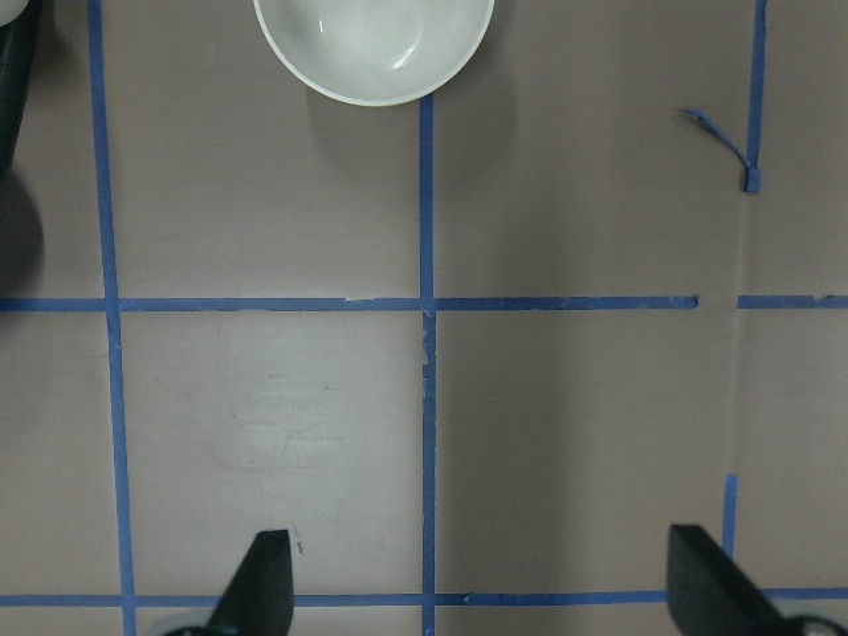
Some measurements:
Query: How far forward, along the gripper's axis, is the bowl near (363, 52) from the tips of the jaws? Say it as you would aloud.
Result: thirty centimetres
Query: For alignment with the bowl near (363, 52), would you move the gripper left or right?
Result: left
